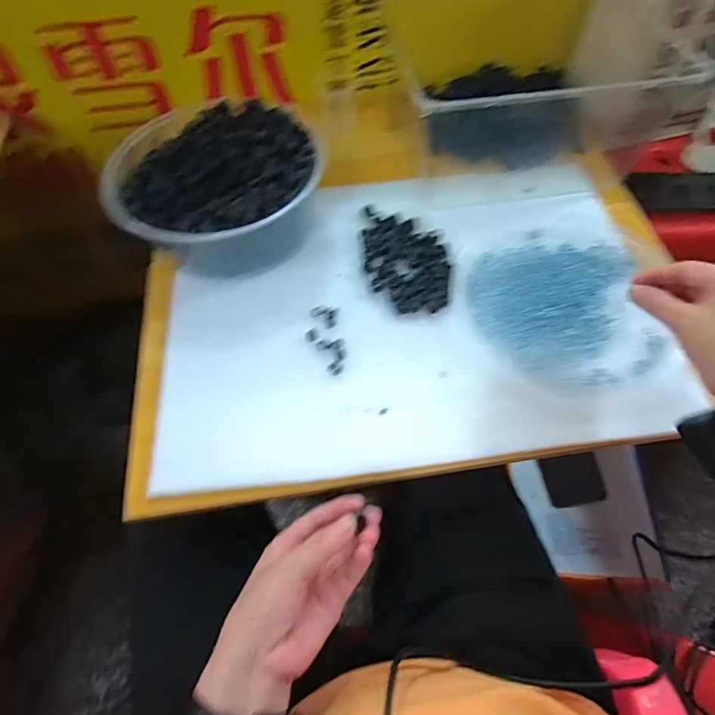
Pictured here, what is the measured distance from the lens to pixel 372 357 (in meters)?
0.498

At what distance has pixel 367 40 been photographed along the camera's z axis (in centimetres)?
69.3

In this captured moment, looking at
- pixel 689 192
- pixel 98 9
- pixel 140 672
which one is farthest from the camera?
pixel 98 9

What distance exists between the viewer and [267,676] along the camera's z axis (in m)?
0.307

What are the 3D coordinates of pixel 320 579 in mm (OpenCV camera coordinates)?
(-29, 174, 362)

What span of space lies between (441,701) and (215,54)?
0.844 meters

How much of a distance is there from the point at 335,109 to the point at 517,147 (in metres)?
0.288

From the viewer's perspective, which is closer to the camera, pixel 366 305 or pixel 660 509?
pixel 366 305

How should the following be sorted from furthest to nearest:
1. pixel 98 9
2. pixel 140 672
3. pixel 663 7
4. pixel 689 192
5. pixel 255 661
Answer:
pixel 98 9
pixel 689 192
pixel 663 7
pixel 140 672
pixel 255 661

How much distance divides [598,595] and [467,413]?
0.429 metres

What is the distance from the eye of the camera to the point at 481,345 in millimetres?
494

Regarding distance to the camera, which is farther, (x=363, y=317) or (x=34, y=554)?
(x=34, y=554)

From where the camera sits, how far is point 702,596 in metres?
0.859

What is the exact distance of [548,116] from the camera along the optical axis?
665 mm

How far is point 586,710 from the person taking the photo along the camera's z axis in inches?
14.41

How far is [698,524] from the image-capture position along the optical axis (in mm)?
906

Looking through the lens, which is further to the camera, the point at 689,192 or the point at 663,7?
the point at 689,192

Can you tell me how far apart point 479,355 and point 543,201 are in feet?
0.876

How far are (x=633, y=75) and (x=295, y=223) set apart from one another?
0.532 m

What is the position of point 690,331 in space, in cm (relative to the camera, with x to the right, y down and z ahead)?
(27.0, -2.1, 37.4)

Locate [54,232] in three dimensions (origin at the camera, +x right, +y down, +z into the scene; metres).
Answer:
(-0.847, -0.350, 1.290)

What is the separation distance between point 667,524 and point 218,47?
1.186 metres

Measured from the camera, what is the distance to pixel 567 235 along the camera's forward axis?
0.572 meters
